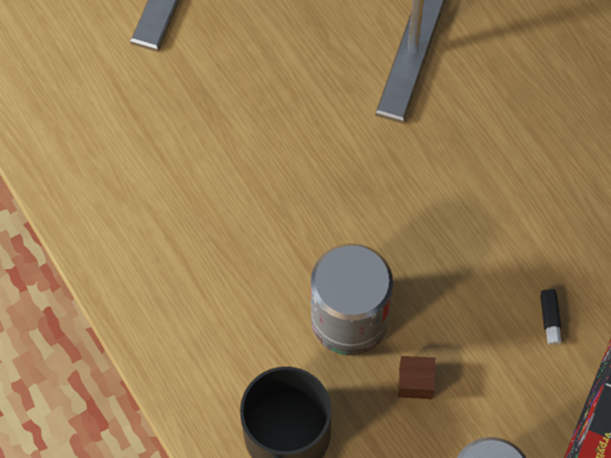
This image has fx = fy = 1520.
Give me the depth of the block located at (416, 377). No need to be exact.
1.4 m.
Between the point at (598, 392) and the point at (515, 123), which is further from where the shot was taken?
The point at (515, 123).
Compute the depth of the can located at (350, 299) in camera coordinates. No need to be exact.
1.4 m.
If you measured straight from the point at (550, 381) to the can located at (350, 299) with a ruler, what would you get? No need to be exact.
0.2 m.
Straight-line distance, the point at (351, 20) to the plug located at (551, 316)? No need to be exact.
0.4 m.
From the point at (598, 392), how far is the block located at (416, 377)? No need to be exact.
0.2 m.
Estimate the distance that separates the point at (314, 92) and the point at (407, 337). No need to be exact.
0.3 m.
